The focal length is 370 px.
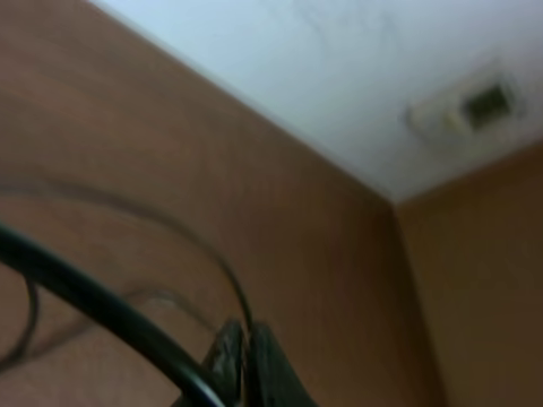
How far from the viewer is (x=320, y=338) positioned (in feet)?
1.321

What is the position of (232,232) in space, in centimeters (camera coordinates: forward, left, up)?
(36.5, 3.9, -2.9)

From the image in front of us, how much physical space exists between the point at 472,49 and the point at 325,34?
0.182 meters

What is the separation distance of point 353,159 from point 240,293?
14.19 inches

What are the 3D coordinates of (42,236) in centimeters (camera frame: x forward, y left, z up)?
(22.7, 14.7, -2.2)

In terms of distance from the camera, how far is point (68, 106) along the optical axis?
0.279 metres

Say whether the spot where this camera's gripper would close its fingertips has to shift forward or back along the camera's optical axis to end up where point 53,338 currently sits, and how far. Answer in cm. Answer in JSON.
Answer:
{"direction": "forward", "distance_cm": 11.4}

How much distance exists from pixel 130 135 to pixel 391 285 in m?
0.463

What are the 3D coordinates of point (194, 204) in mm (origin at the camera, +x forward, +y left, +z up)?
(341, 73, -1)

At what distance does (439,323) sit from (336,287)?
28.0 cm

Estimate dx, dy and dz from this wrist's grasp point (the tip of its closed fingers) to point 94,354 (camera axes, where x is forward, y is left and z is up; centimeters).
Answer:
(12.8, 10.5, -6.0)

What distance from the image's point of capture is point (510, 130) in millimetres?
583

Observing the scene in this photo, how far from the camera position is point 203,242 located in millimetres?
330

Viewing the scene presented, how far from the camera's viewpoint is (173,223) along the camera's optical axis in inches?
12.30

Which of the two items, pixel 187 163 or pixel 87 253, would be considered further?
pixel 187 163

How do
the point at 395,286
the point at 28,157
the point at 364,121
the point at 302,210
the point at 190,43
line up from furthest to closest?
1. the point at 395,286
2. the point at 364,121
3. the point at 302,210
4. the point at 190,43
5. the point at 28,157

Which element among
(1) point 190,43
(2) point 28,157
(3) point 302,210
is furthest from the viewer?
(3) point 302,210

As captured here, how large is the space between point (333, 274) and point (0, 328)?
14.32 inches

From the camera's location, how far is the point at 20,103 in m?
0.251

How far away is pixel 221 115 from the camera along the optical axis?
431 millimetres

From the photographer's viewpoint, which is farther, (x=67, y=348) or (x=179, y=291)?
(x=179, y=291)

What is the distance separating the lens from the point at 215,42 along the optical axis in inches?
15.73

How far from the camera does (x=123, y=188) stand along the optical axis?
0.288m

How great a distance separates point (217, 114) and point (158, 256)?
204 mm

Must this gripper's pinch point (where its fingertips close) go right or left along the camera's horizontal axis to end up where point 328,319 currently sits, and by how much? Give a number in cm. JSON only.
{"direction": "right", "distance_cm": 7.1}

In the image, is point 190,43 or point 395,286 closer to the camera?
point 190,43

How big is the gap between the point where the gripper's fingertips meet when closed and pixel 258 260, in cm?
28.4
